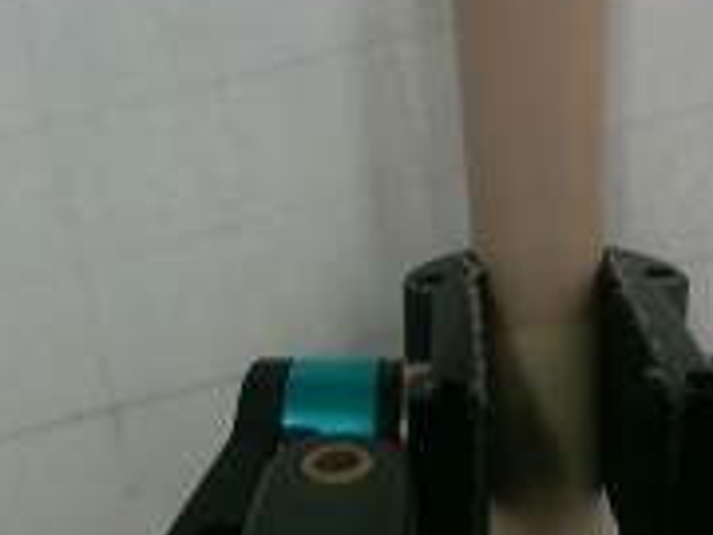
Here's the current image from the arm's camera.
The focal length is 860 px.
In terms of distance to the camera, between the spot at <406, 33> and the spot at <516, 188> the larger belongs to the spot at <406, 33>.
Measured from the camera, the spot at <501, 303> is 87 mm away.
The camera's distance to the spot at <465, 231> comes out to 110 mm.
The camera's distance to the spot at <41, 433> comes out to 113 mm.
